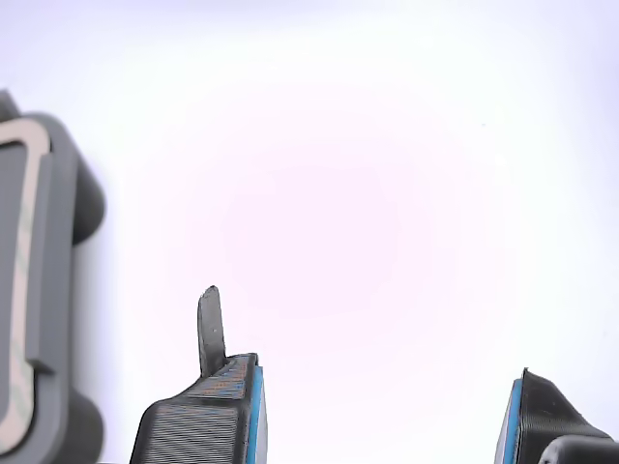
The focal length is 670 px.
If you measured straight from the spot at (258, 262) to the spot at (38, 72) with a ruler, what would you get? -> about 7.9 inches
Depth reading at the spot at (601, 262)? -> about 11.7 inches
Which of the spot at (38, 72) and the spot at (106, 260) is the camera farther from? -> the spot at (38, 72)
